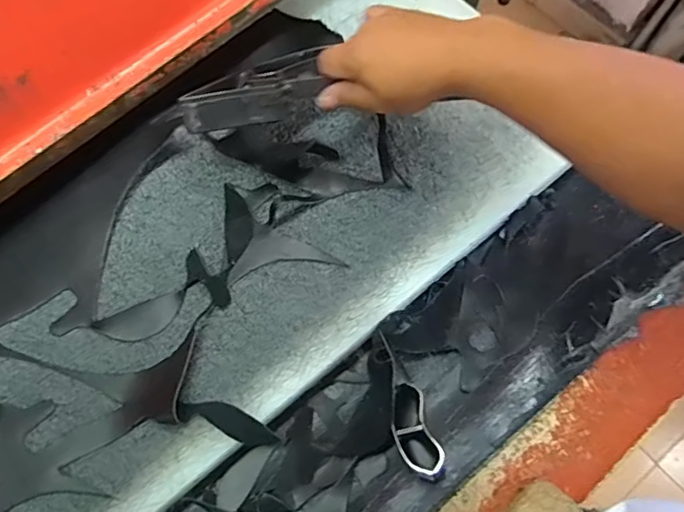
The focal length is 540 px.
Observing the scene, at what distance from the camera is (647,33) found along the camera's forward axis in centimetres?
180.1

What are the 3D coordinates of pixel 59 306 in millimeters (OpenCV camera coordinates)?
(-267, 47, 488)

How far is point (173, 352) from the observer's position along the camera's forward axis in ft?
1.550

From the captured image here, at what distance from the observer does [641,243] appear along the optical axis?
0.539 metres

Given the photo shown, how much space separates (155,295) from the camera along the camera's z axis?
0.494 metres

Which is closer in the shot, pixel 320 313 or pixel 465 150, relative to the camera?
pixel 320 313

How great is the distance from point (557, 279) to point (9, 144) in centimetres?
52.5

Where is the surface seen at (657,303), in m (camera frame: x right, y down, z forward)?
(0.289, 0.044, 0.513)

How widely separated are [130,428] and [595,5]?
1962mm

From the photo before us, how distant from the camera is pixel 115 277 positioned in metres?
0.499

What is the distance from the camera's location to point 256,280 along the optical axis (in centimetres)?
50.0

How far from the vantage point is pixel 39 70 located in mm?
440

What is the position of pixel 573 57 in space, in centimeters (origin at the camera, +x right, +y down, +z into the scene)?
(15.2, -13.0, 37.2)

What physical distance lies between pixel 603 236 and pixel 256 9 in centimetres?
40.8

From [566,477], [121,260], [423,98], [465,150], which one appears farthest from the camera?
[465,150]

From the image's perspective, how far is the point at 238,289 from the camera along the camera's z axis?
496mm

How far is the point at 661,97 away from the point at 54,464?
53.1 cm

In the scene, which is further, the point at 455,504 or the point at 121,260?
the point at 121,260

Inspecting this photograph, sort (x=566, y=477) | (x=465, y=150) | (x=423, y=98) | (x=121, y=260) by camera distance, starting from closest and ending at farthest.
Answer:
(x=423, y=98)
(x=566, y=477)
(x=121, y=260)
(x=465, y=150)

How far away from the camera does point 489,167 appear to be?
1.801 feet

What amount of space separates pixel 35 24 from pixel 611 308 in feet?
1.799

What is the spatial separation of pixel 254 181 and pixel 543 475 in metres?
0.378
